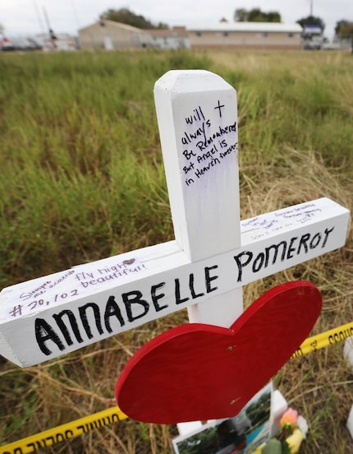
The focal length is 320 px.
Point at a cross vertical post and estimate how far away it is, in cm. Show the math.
Location: (201, 174)
Opposite edges: (191, 71), (218, 325)
Apparent size = sqrt((218 - 191)^2 + (325 - 71)^2) = 255 px
Real size: about 38.0 cm
Distance from the camera = focal length * real size / apparent size = 320 * 38.0 / 255 = 47.7 cm
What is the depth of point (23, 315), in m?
0.45
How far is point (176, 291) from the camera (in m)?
0.55
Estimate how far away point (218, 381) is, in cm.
63.8
